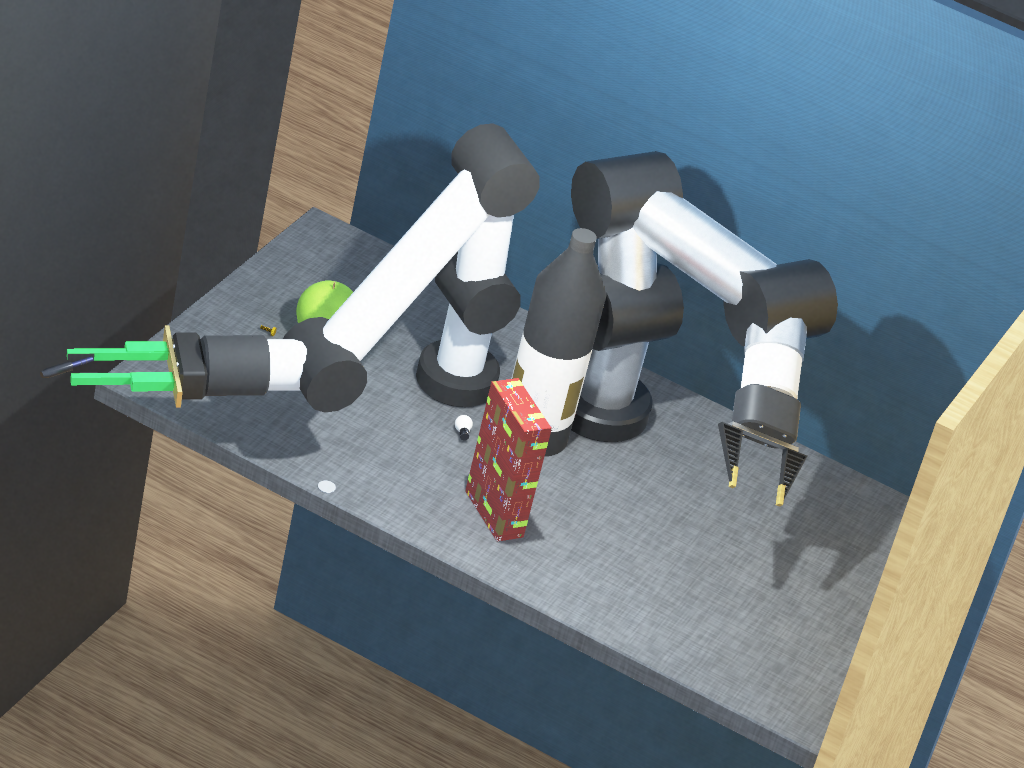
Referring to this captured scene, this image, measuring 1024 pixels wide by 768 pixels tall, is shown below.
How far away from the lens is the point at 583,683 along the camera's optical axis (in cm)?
460.3

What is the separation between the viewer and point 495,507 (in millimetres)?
3728

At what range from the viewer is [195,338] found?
3.702 metres

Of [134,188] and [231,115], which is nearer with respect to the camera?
[134,188]

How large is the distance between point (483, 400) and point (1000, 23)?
31.32 inches

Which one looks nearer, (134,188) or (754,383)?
(754,383)

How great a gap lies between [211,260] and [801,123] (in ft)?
5.386

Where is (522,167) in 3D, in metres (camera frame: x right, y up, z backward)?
(0.013, 0.259, -3.716)

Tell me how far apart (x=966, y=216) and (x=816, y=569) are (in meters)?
0.490

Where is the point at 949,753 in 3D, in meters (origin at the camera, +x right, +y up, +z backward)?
(0.688, -0.581, -4.886)

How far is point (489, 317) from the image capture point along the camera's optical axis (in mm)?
3854

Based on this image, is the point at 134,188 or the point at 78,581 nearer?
the point at 134,188

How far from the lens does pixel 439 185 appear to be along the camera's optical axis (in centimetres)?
428.9

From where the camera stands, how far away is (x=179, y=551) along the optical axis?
490.9 centimetres

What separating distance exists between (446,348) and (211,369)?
1.207 ft

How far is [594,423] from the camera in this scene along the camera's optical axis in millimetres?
3909

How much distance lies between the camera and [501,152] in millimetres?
3722
